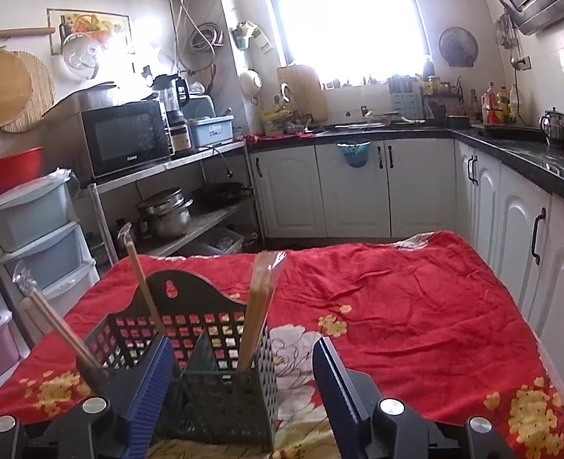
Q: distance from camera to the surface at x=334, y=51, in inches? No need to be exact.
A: about 85 in
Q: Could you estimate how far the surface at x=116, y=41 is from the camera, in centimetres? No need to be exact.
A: about 140 cm
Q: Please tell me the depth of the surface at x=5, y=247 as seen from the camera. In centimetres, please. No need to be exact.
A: about 69 cm
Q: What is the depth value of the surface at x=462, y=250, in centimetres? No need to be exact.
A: about 51 cm
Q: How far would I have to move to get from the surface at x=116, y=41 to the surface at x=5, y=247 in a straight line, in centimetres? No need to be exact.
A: about 134 cm
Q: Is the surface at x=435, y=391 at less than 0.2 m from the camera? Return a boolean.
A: false
